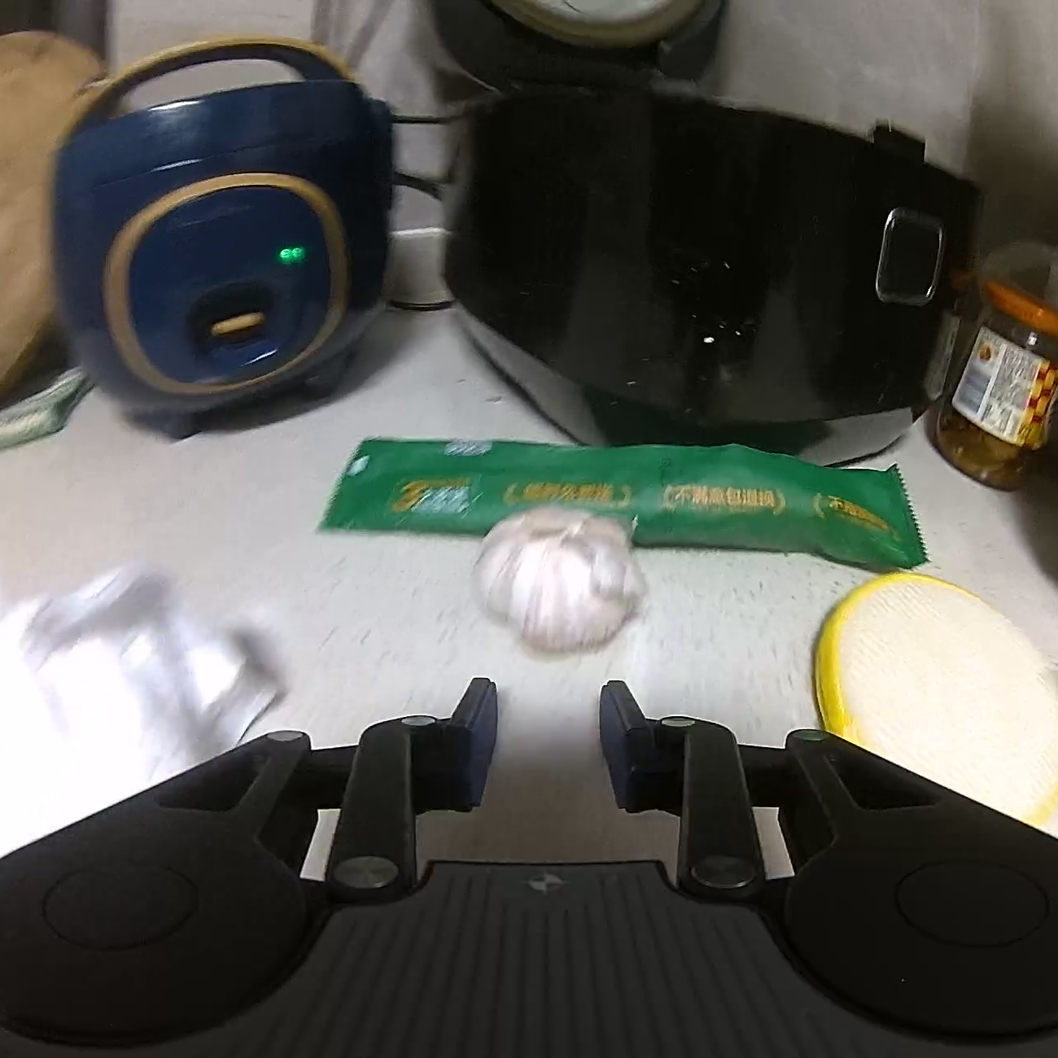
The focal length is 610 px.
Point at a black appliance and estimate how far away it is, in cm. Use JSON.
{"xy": [700, 285], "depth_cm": 21.0}
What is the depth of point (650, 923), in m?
0.051
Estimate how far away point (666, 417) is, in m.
0.244
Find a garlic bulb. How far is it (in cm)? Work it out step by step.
Location: (557, 578)
Opposite edges: (483, 607), (632, 554)
Span in pixels = √((632 - 483)² + (607 - 554)²) = 158 px
Physical span ≈ 5.0 cm
Depth = focal length × physical span / span in pixels = 610 × 5.0 / 158 = 19.3 cm
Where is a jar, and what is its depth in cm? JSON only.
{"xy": [1012, 391], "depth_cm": 25.9}
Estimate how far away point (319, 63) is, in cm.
25.4
